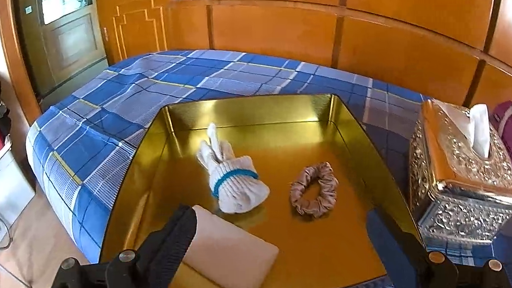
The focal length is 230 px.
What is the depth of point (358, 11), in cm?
47.0
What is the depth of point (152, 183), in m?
0.266
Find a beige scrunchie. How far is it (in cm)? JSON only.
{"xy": [314, 188], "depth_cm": 26.9}
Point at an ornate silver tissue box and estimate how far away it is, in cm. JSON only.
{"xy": [465, 177], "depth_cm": 15.6}
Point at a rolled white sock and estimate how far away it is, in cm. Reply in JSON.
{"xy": [236, 180], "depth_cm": 22.4}
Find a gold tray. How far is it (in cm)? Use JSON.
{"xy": [245, 114], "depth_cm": 35.6}
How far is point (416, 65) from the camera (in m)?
0.483
